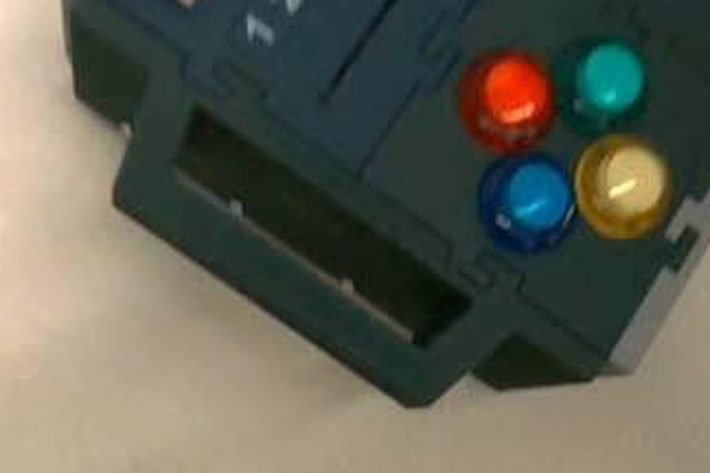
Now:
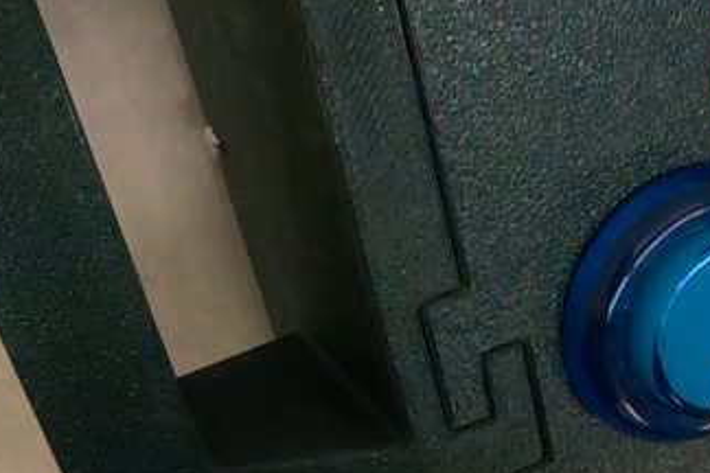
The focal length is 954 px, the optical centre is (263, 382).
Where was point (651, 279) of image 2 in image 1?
moved
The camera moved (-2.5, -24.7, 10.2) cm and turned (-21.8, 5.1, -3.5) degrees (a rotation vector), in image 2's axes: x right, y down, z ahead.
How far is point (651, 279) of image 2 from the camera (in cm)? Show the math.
Match in image 1: it moved, so can't triangulate
Depth by eye: about 10.9 cm
